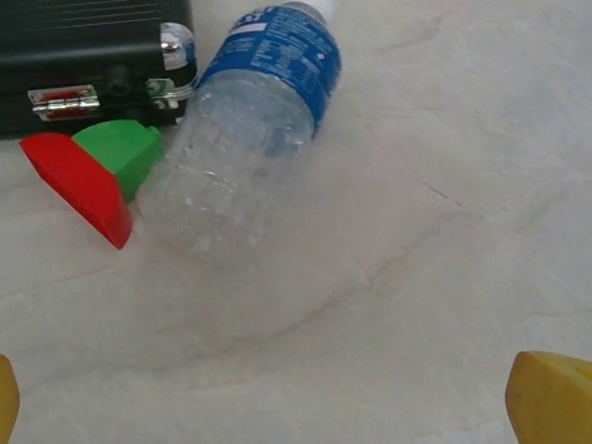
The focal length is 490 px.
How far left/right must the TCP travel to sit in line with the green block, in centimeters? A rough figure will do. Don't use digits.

Six centimetres left.

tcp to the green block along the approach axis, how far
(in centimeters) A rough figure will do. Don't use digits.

Fifteen centimetres.

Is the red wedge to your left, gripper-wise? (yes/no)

Yes.

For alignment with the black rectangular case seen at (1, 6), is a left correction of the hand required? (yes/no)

Yes.

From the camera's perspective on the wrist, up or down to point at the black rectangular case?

Up.

